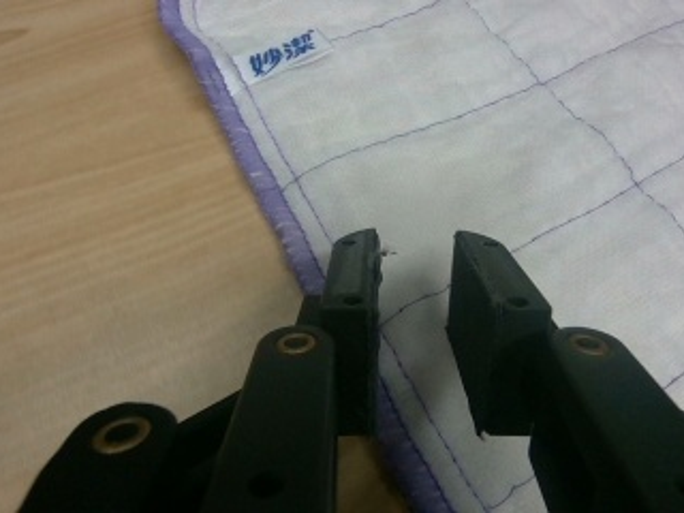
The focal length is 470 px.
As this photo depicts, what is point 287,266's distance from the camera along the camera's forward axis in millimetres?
117

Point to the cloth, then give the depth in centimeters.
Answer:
[516,137], 13.6 centimeters

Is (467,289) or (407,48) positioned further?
(407,48)

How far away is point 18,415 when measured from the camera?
101 millimetres

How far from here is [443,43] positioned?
0.508 ft

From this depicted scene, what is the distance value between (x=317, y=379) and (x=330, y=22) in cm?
13.5

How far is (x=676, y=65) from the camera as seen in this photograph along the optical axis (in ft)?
0.50

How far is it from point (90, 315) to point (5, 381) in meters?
0.02

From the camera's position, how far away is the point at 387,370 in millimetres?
97

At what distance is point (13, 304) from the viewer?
112 millimetres

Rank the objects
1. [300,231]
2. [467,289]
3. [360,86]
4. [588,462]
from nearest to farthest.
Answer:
[588,462] → [467,289] → [300,231] → [360,86]

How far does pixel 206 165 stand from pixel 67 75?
0.185 feet

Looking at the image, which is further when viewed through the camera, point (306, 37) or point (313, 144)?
point (306, 37)

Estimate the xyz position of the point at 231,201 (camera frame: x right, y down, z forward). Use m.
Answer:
(-0.029, -0.014, 0.126)

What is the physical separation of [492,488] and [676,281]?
0.08m

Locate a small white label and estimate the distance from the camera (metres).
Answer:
[283,56], 0.151 metres

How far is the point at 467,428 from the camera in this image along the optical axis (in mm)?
88

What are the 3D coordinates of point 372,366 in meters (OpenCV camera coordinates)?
(0.005, 0.019, 0.080)

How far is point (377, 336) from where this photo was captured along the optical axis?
0.289 ft
